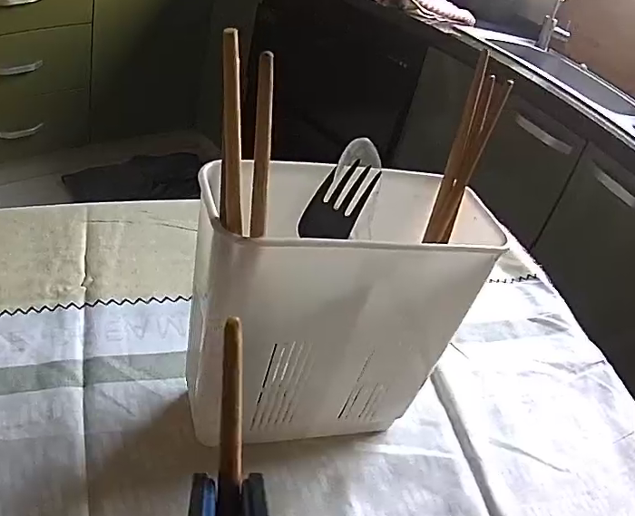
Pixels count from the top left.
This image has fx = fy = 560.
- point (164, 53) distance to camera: 1.7 m
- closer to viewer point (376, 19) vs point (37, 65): point (376, 19)
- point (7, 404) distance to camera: 0.3 m
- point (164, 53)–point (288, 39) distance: 0.5 m
